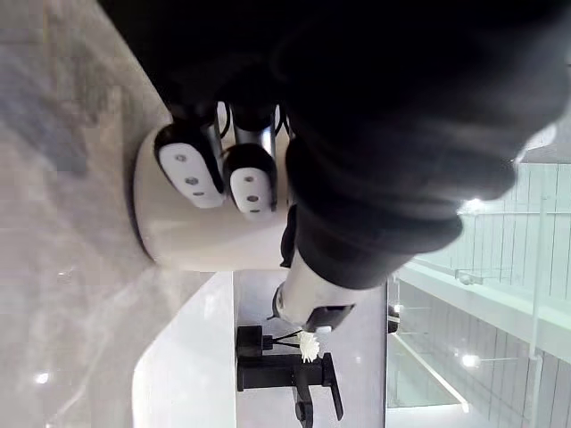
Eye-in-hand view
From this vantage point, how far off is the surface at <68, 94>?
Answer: 0.093 metres
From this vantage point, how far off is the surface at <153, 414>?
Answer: 0.164 metres
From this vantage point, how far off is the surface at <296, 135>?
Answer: 0.065 metres
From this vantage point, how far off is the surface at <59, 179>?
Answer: 0.091 metres
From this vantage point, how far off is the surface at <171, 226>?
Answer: 0.148 metres
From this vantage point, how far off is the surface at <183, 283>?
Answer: 0.212 metres
